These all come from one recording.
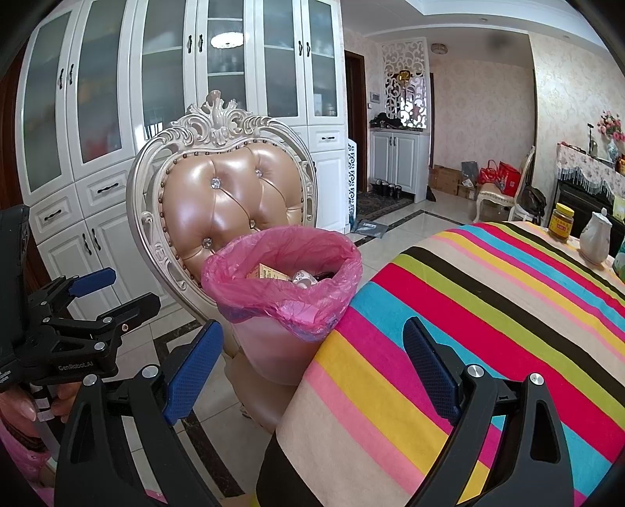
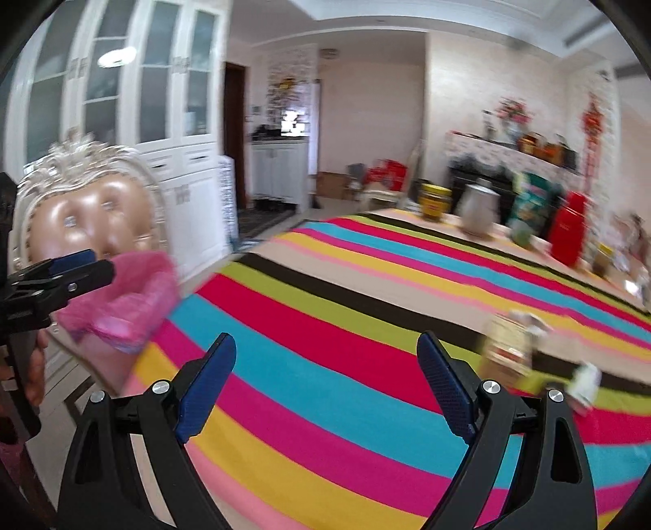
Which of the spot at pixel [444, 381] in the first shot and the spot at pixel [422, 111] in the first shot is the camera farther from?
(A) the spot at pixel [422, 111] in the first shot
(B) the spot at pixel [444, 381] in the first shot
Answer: (A)
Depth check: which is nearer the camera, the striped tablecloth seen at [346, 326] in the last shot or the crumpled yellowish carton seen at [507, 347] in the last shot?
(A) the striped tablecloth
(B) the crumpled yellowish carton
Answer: (B)
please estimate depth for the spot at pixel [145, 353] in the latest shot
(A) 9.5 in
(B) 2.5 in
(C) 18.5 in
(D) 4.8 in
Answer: (A)
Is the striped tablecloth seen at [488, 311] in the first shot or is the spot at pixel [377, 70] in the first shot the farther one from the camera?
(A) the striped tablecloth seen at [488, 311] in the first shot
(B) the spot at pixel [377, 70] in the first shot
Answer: (B)
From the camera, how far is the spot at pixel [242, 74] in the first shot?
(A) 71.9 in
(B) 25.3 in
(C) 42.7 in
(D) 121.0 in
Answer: (C)
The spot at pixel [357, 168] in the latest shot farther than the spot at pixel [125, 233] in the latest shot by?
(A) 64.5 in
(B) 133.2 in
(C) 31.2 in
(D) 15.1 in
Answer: (B)
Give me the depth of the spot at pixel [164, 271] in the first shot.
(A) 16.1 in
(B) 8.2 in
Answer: (A)
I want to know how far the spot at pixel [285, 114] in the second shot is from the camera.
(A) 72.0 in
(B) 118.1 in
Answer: (B)
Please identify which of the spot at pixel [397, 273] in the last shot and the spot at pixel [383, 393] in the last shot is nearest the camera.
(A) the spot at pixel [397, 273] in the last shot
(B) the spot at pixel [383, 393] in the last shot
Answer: (B)
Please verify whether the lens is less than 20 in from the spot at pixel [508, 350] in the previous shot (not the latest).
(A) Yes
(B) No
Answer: (A)
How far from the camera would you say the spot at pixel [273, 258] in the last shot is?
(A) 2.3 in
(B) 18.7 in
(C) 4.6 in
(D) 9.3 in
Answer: (B)
